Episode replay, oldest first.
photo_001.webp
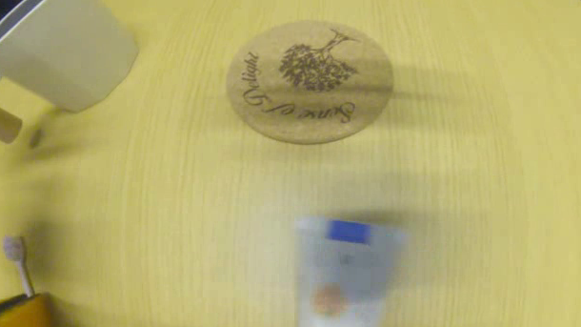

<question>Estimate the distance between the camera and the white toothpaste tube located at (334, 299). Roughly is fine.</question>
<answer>101 mm</answer>
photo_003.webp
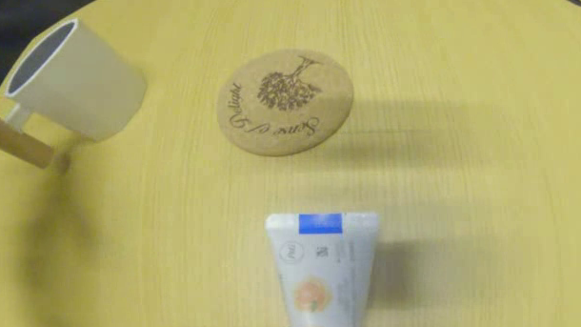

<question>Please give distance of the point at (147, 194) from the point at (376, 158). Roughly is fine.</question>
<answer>163 mm</answer>
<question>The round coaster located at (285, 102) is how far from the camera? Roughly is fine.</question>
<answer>208 mm</answer>
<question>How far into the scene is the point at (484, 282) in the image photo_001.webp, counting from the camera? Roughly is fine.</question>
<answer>126 mm</answer>
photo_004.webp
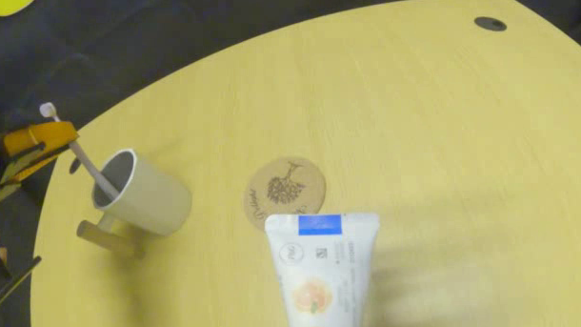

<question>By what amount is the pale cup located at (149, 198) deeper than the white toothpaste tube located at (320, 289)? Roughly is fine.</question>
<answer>219 mm</answer>
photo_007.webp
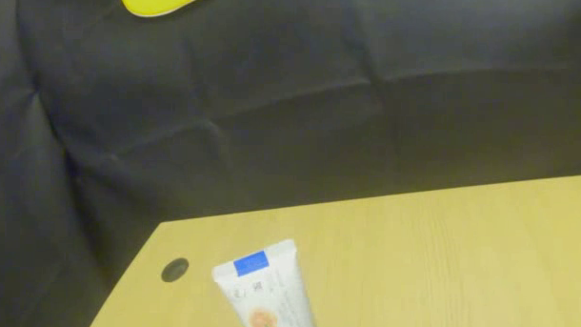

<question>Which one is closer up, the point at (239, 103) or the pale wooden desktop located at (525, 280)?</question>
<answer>the pale wooden desktop located at (525, 280)</answer>
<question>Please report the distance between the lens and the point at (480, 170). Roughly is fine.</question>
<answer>423 mm</answer>
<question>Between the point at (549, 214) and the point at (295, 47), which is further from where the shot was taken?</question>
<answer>the point at (295, 47)</answer>
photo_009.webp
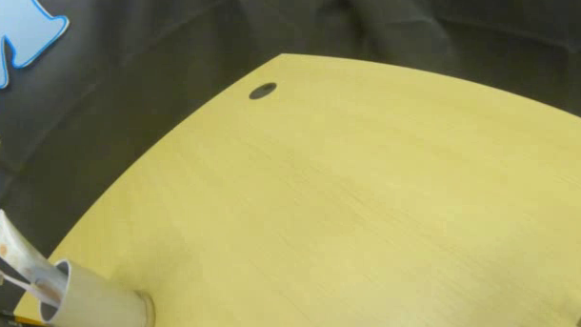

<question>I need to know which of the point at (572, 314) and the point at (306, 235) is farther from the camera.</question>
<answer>the point at (306, 235)</answer>
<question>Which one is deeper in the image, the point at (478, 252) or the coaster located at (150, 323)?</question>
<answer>the coaster located at (150, 323)</answer>
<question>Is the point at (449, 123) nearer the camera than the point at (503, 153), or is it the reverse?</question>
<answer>the point at (503, 153)</answer>
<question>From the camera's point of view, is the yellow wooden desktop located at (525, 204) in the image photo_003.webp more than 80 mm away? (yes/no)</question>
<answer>yes</answer>
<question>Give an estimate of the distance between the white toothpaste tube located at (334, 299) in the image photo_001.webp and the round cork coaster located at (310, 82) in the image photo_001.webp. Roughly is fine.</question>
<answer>131 mm</answer>
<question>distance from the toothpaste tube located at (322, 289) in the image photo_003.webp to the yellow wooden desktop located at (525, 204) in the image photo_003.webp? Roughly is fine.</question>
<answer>144 mm</answer>
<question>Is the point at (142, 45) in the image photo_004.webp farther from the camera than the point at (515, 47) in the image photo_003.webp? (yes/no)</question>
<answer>yes</answer>
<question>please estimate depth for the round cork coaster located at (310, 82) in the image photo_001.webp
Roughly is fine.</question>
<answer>172 mm</answer>
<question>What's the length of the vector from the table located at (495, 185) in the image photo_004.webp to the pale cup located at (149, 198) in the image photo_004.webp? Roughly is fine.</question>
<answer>363 mm</answer>
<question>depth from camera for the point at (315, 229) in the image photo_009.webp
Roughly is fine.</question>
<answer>269 mm</answer>
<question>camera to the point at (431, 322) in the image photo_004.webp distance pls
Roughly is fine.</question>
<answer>201 mm</answer>
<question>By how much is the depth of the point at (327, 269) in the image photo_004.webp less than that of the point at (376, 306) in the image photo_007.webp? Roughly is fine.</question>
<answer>186 mm</answer>
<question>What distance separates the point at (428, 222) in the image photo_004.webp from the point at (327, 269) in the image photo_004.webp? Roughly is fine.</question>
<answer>195 mm</answer>
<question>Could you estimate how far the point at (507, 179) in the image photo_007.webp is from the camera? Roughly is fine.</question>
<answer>413 mm</answer>
